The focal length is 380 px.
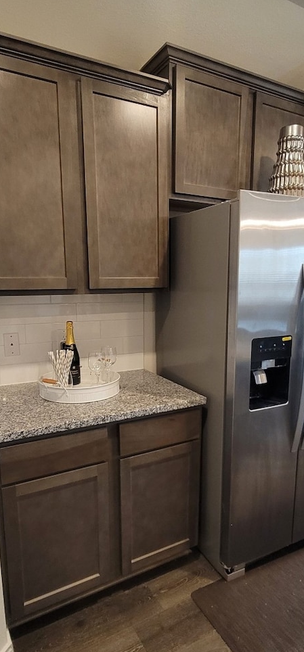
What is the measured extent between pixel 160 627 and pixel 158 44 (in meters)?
2.89

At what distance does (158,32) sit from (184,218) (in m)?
1.11

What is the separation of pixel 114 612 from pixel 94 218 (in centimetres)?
176

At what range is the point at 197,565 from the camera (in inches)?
74.6

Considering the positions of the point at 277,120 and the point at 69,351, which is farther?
the point at 277,120

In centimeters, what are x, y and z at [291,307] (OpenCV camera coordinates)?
(63, -8, 168)

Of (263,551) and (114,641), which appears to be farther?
(263,551)

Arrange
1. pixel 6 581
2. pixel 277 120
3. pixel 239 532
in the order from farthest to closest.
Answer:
pixel 277 120
pixel 239 532
pixel 6 581

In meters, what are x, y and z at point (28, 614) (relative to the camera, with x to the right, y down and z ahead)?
(-0.50, 1.18, 1.51)

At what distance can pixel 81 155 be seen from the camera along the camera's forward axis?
168cm

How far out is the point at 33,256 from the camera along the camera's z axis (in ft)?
5.34

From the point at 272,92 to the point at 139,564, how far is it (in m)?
2.55

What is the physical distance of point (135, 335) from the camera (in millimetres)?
2262

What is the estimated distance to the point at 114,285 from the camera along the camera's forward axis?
1811mm

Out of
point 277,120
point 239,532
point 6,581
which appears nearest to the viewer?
point 6,581

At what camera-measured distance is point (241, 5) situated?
233cm

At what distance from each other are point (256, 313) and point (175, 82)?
1.18 m

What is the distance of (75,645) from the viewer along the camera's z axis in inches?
58.2

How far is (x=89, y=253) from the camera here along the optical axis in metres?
1.73

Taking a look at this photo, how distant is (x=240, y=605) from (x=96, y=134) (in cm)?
218

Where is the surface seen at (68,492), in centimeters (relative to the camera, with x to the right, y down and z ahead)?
(-34, 68, 152)

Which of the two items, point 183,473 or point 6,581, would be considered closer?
point 6,581

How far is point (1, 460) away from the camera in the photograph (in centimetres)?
138
